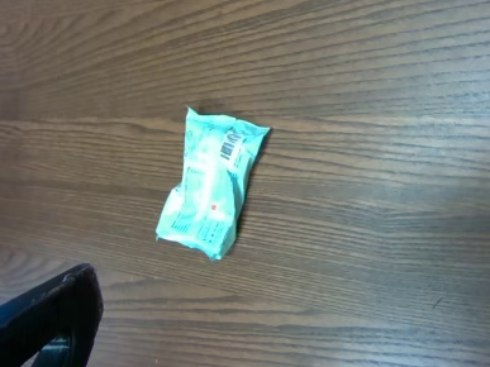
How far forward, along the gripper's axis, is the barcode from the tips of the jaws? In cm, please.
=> 26.1
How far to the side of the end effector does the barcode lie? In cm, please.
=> left by 6.0
